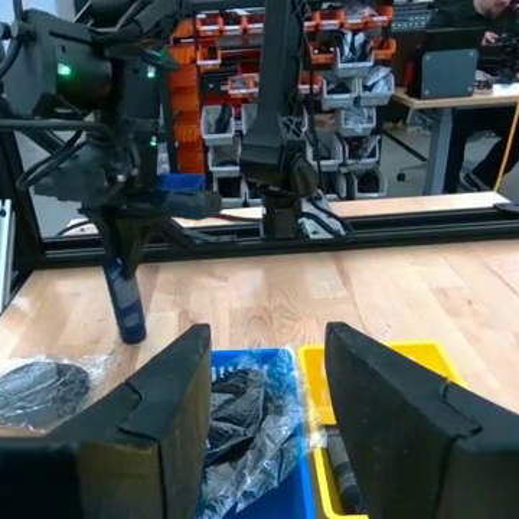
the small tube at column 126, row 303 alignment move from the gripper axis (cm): left: 11 / down: 15
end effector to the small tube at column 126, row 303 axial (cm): 32
